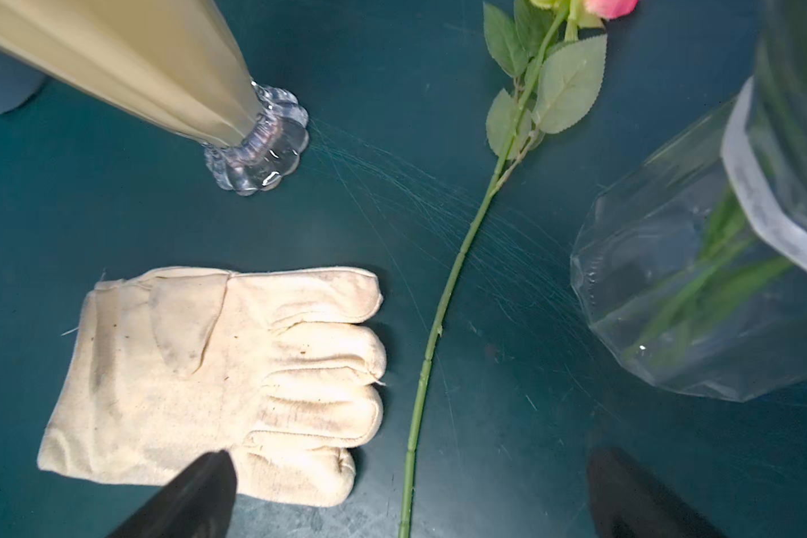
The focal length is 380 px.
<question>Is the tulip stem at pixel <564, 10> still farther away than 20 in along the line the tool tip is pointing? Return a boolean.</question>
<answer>False</answer>
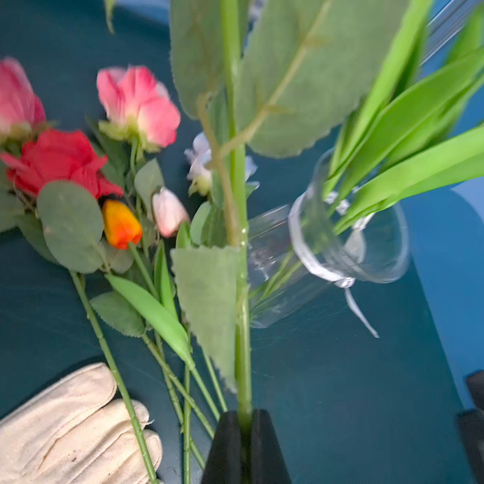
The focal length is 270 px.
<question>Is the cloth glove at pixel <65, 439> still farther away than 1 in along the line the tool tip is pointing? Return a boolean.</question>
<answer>True</answer>
